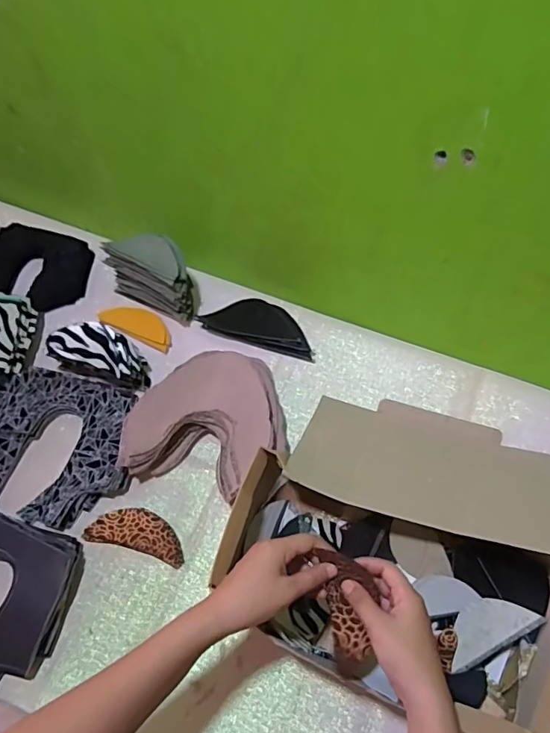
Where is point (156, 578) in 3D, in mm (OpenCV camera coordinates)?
(-136, 246, 538)

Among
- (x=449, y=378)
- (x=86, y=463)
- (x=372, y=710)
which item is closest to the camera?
(x=372, y=710)

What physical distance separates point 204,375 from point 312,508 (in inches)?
8.46

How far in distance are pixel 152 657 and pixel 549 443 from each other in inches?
20.87

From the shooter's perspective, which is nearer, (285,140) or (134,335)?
(285,140)

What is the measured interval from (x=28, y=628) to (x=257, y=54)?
1.998ft

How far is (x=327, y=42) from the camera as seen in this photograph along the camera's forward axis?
0.483 meters

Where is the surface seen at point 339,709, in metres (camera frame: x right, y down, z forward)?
(0.067, 0.357, 0.450)

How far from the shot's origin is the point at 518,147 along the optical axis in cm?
46.7

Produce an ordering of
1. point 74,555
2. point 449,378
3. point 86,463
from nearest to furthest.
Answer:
1. point 74,555
2. point 86,463
3. point 449,378

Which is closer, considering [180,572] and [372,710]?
[372,710]

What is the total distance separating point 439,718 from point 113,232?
0.745 m

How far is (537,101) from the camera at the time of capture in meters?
0.440

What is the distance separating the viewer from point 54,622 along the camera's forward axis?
499 mm

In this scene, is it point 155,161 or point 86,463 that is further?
point 155,161

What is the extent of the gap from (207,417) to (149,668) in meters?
0.315

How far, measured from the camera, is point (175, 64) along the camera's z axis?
57.6 centimetres

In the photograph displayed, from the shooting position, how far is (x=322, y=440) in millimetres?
571

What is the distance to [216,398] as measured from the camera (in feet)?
2.032

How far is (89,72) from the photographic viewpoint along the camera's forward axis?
0.631m

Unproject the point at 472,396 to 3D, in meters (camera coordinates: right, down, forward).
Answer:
(0.266, 0.045, 0.649)

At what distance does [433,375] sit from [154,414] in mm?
371

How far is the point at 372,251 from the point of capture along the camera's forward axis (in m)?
0.607
